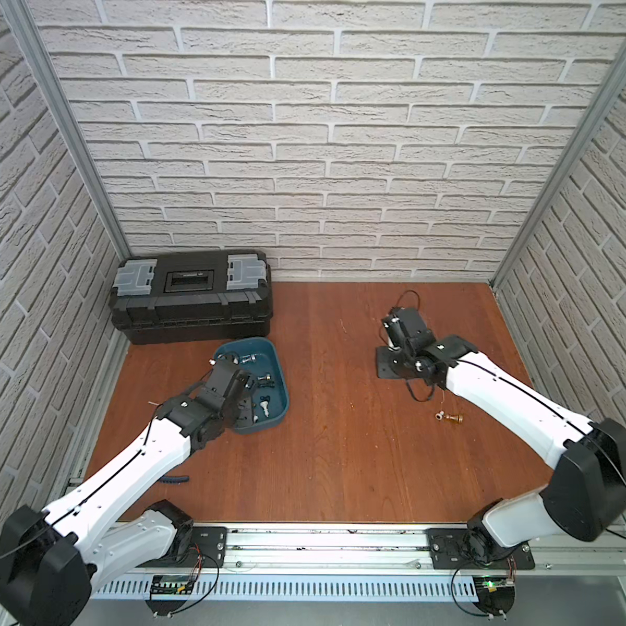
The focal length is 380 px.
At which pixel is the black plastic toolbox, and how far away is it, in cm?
(185, 296), 94.8 cm
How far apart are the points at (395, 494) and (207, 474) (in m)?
0.420
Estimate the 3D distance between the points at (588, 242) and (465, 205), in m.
0.308
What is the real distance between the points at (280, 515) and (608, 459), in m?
0.597
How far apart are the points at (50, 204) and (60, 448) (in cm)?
55.8
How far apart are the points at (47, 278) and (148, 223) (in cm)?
36.1
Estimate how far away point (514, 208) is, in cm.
106.2
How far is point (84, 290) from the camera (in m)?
0.968
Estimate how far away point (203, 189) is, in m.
1.022
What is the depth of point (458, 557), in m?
0.741
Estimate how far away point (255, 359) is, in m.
1.020
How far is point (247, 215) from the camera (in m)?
1.089
